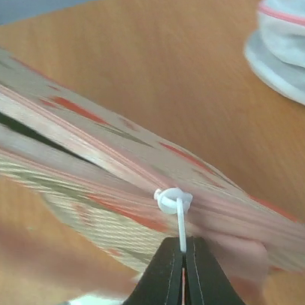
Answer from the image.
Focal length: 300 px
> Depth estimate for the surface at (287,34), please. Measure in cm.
26.9 cm
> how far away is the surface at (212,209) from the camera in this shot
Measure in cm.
9.3 cm
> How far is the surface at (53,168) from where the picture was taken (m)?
0.096 m
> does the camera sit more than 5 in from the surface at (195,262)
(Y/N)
N
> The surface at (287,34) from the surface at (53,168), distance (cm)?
26.3 cm
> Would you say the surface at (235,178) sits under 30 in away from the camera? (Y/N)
Y
